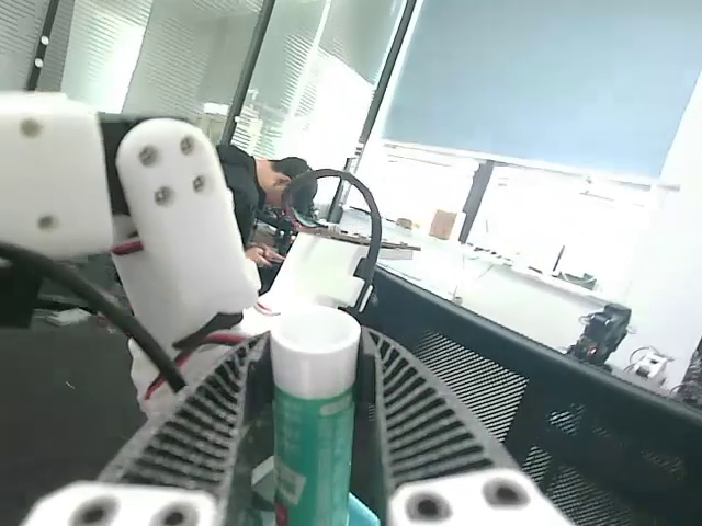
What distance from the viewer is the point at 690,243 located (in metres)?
2.13

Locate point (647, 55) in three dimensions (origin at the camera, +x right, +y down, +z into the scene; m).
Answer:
(1.401, -0.947, 2.303)

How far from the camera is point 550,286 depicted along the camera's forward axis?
250.6 centimetres

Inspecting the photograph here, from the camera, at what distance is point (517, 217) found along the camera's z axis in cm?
273.2

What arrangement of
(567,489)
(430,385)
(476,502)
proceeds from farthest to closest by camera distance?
(567,489)
(430,385)
(476,502)

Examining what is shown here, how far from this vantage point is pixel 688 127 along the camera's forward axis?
2.19 metres

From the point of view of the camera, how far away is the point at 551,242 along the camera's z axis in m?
2.58

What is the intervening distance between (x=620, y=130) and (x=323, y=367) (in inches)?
106.55

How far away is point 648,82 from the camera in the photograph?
7.561 feet

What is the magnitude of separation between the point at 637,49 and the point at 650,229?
853mm

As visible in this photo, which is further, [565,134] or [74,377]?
[565,134]

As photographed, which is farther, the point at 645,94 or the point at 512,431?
the point at 645,94

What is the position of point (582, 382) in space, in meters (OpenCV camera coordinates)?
(0.220, 0.114, 0.461)

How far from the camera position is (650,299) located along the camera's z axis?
219.3cm

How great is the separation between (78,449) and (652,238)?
2.45 meters

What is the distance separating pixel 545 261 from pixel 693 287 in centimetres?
67.1

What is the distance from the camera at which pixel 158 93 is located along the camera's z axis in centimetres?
260.6

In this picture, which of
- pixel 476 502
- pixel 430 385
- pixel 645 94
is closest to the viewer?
pixel 476 502

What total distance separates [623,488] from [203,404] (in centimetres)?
48.2

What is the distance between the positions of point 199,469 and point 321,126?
324.7 centimetres

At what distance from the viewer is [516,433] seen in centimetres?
50.5

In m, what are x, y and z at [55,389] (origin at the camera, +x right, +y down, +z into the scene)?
(-0.276, 0.124, 0.475)
